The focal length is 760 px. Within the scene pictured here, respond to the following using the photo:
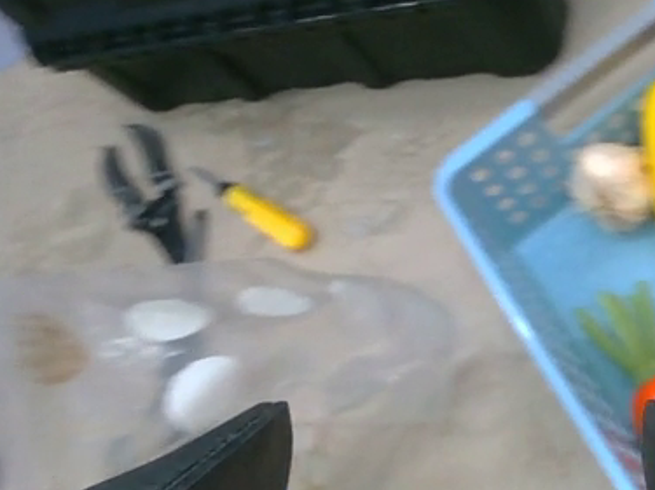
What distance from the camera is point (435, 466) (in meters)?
0.406

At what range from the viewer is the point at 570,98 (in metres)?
0.362

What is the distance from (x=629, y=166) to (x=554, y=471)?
159 mm

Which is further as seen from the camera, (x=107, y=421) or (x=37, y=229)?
(x=37, y=229)

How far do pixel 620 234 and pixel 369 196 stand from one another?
0.587 ft

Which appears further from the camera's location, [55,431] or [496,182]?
[496,182]

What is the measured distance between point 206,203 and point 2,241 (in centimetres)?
23.7

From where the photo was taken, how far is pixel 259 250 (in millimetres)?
548

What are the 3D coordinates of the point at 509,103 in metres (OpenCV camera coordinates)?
(0.118, -0.092, 0.479)

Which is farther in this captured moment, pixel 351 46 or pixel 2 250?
pixel 2 250

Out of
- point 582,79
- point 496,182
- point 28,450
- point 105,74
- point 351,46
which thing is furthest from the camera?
point 105,74

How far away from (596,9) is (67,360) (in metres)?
0.379

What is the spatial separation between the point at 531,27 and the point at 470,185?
0.123 meters

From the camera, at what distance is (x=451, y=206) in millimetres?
366

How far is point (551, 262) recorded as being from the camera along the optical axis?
1.346ft

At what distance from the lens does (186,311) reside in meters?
0.294

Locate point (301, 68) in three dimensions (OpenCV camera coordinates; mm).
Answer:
(-17, -127, 556)

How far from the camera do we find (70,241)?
67.5 cm

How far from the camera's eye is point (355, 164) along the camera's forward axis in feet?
1.745

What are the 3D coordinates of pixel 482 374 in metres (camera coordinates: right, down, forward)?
(0.086, 0.071, 0.412)

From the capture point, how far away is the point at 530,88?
1.556 ft

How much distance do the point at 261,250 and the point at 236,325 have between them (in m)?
0.250

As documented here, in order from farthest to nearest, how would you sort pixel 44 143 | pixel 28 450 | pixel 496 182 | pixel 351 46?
1. pixel 44 143
2. pixel 351 46
3. pixel 496 182
4. pixel 28 450
